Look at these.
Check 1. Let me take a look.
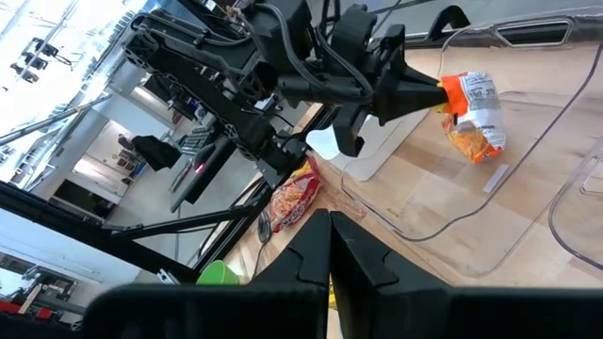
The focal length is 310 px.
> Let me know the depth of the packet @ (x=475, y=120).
About 308 mm.
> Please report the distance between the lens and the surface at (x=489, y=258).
About 308 mm.
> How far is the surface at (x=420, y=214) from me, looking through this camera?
About 399 mm.
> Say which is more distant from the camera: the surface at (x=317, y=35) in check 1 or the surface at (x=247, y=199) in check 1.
The surface at (x=247, y=199) in check 1.
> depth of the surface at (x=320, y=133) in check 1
About 587 mm.
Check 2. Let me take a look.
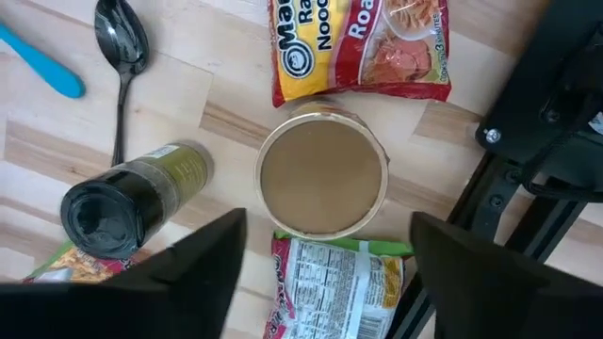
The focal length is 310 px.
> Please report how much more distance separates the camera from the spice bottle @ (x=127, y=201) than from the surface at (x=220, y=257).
About 69 mm.
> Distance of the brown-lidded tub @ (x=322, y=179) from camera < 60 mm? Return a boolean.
False
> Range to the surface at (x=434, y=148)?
About 237 mm.
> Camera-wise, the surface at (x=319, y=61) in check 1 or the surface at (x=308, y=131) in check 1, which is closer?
The surface at (x=319, y=61) in check 1.
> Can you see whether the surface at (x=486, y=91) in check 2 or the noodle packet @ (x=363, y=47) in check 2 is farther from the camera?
The surface at (x=486, y=91) in check 2.
